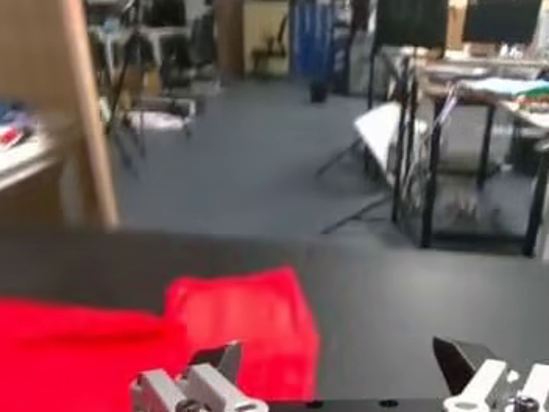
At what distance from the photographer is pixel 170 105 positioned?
5218mm

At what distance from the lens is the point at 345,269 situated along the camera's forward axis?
61.7 cm

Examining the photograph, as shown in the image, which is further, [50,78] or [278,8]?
[278,8]

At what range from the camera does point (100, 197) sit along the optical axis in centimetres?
123.9

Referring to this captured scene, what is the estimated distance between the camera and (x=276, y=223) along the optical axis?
279.7cm

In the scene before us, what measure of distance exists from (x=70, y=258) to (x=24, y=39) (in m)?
1.117

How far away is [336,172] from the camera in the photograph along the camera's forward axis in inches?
141.45

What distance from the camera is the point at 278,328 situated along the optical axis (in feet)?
1.627

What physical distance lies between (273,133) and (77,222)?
335.3cm

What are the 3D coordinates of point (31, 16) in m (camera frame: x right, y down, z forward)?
(-0.671, -0.526, 1.508)

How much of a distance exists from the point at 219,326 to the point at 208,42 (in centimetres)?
627.0

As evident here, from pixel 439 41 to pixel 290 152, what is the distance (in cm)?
220.0

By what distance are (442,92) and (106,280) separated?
1851 millimetres

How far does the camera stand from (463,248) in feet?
7.867

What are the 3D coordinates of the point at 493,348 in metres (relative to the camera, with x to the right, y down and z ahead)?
(0.210, 0.136, 0.469)

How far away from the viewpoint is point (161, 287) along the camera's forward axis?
590 millimetres

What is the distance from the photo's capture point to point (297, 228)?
8.993 ft

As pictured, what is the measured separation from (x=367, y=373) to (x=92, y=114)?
0.951 m

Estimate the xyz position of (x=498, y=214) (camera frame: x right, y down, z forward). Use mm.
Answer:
(1284, 48, 2844)

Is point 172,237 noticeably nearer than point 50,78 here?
Yes

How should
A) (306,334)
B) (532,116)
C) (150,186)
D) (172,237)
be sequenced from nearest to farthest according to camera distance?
(306,334), (172,237), (532,116), (150,186)

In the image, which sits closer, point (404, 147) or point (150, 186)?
point (404, 147)

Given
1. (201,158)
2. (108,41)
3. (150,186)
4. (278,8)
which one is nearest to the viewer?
(150,186)
